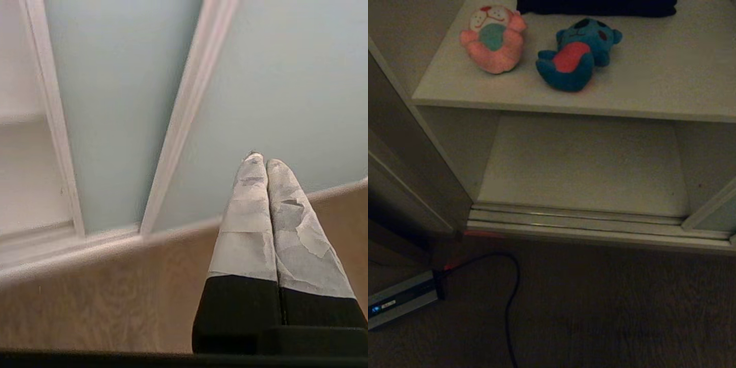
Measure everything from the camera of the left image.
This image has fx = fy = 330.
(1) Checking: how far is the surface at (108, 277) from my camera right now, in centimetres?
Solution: It's roughly 100 centimetres from the lens.
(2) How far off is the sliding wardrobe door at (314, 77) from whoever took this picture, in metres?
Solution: Close to 0.53 metres.
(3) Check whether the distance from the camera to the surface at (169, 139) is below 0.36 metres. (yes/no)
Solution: no
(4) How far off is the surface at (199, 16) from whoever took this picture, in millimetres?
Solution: It's roughly 361 millimetres from the lens.
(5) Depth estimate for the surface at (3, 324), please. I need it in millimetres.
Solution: Around 897 millimetres.
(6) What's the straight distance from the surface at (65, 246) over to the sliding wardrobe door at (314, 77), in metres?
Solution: My estimate is 0.76 metres.
